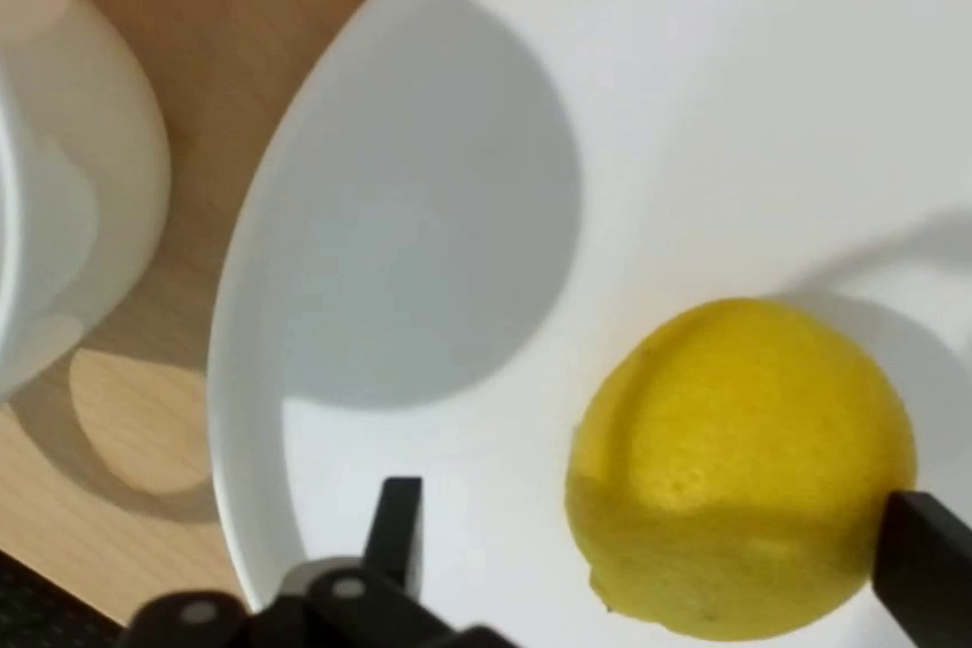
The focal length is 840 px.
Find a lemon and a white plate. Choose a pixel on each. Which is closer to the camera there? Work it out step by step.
Lemon: at (745, 448), depth ≈ 15.6 cm
White plate: at (556, 167), depth ≈ 18.8 cm
Compare the depths: 15.6 < 18.8
Answer: lemon
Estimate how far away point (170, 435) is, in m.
0.205
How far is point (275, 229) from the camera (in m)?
0.175
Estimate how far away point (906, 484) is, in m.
0.162
